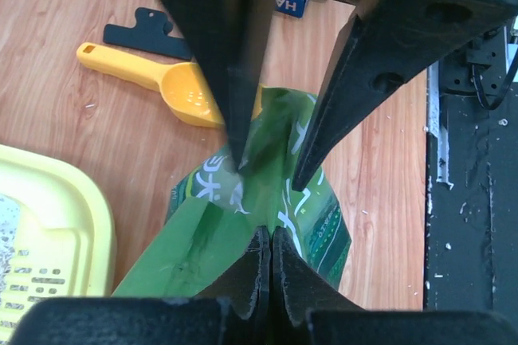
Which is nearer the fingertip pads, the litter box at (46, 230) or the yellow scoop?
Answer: litter box
